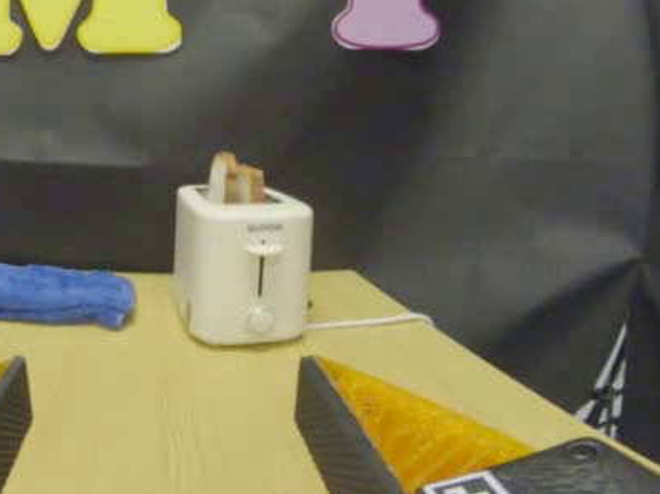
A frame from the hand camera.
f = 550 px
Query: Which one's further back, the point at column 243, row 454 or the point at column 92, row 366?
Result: the point at column 92, row 366
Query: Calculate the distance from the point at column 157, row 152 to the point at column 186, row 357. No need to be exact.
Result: 13 in
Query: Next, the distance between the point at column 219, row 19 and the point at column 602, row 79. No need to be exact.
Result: 24 in
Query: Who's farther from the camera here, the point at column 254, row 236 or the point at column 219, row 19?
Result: the point at column 219, row 19
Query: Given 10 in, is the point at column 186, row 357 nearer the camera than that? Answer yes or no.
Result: no
